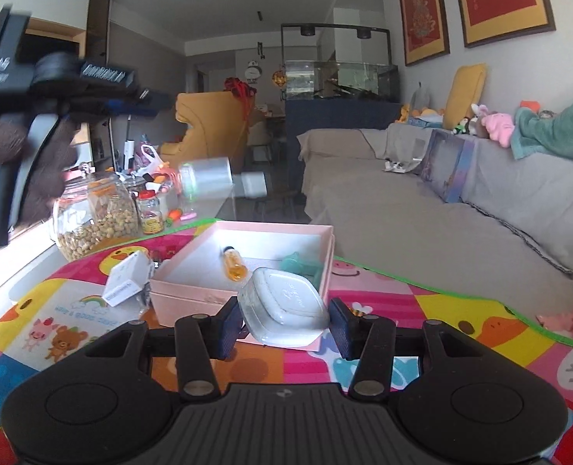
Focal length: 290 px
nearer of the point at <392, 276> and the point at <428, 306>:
The point at <428, 306>.
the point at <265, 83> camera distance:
503 cm.
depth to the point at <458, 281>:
48 cm.
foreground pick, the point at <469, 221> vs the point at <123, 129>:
The point at <469, 221>.
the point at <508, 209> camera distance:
76 cm.
